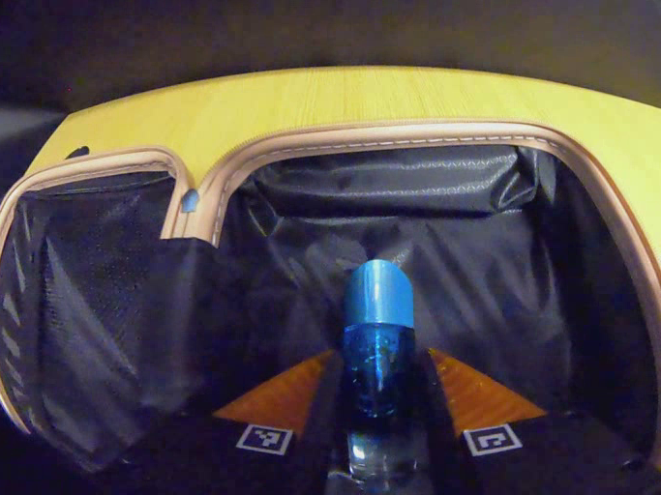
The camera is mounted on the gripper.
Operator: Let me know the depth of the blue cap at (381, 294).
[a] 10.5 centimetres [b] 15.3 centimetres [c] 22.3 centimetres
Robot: b
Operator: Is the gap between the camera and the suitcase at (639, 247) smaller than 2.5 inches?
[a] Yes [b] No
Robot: b
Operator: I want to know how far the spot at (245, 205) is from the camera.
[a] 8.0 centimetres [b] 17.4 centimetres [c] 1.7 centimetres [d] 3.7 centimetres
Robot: b
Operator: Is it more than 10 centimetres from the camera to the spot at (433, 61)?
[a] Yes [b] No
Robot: a
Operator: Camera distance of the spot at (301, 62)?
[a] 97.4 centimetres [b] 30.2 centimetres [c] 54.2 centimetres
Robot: b
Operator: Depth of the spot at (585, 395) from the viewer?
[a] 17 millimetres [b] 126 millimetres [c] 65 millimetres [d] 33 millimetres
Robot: b
